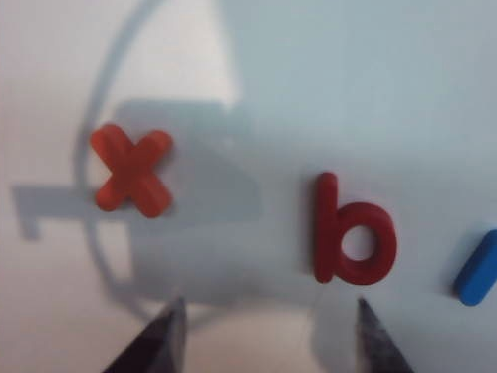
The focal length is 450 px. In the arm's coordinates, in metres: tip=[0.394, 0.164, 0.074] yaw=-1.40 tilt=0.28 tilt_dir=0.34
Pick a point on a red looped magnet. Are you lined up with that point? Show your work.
Red looped magnet: pixel (334, 222)
Where the gripper would land: (289, 227)
Error right in the image ≈ 0.013 m
Error up in the image ≈ 0.004 m
Image right, in the arm's axes = (cos(yaw), sin(yaw)) = (cos(-1.40), sin(-1.40)) = (0.170, -0.985)
Image up, in the arm's axes = (-sin(yaw), cos(yaw)) = (0.985, 0.170)
Move = error right · image right + error up · image up = 0.013 · (0.170, -0.985) + 0.004 · (0.985, 0.170) = (0.006, -0.012) m
Goal = tip + move = (0.394, 0.164) + (0.006, -0.012) = (0.400, 0.152) m
Length of the move = √(0.006² + (-0.012)²) = 0.013 m
Lined up (within 0.02 m)? 0.013 < 0.02, so yes
